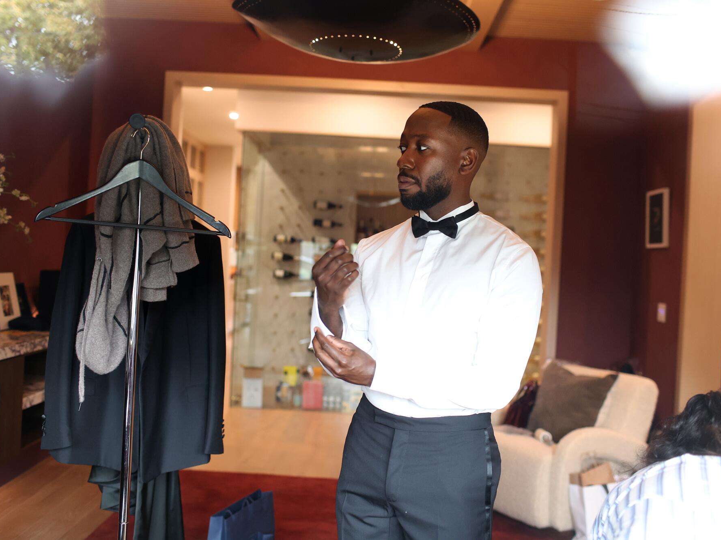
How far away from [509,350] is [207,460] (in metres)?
1.31

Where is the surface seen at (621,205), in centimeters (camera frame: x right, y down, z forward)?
(199, -49, 469)

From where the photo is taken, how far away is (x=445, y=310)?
148 centimetres

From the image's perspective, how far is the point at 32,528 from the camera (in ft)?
10.0

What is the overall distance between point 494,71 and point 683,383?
2.56 metres

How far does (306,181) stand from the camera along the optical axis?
20.4ft

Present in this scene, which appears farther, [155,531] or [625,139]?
[625,139]

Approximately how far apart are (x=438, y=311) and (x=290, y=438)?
152 inches

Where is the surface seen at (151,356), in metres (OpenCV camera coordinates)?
(-0.72, 0.30, 2.17)

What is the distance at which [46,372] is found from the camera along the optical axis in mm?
2060

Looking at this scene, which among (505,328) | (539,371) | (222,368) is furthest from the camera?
(539,371)

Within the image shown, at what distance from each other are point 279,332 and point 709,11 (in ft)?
14.5

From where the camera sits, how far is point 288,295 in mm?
6208

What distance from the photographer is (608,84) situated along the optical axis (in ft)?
15.2

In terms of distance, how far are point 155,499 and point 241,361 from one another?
381 centimetres

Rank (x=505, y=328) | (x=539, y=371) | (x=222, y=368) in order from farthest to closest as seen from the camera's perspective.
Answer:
(x=539, y=371) > (x=222, y=368) > (x=505, y=328)

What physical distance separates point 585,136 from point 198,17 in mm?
2967

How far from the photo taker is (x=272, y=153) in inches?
243

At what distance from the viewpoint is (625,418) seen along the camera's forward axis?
130 inches

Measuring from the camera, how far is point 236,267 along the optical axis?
6.20 meters

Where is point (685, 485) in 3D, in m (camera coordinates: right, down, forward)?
(0.60, 0.39, 1.13)

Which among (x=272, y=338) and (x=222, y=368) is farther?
(x=272, y=338)

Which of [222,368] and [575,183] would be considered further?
[575,183]
